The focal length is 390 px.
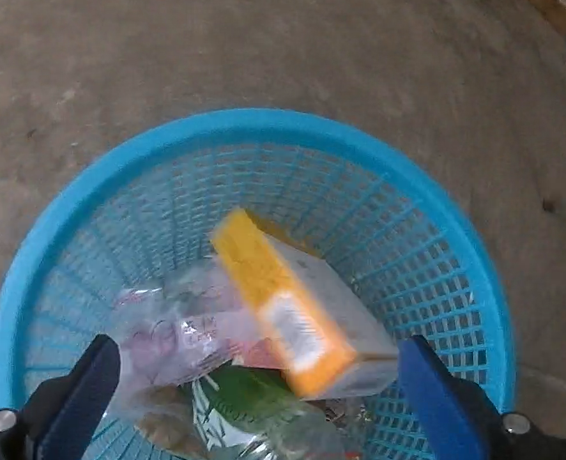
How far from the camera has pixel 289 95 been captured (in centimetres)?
45.7

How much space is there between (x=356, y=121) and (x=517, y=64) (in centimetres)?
54.7

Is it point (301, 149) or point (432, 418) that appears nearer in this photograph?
point (432, 418)

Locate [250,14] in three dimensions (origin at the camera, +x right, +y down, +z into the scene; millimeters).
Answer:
(-40, -300, 490)

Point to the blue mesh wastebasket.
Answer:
(459, 218)

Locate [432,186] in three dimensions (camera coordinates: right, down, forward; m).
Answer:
(0.077, -0.022, 0.193)

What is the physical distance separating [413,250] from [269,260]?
85 mm

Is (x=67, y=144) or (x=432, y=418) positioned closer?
(x=432, y=418)

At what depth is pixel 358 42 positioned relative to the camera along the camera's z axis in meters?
0.54

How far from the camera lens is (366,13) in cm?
57.4

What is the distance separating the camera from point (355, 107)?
486 millimetres

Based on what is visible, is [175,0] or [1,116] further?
[175,0]

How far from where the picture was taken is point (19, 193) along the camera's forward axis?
32.2 centimetres

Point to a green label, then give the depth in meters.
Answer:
[243, 397], 0.191 meters

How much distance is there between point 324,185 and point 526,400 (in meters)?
0.47

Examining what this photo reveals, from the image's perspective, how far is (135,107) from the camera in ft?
1.28

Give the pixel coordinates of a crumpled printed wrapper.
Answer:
(178, 326)

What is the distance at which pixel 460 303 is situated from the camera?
8.05 inches

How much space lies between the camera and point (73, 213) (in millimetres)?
135

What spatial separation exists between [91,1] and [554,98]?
0.95m
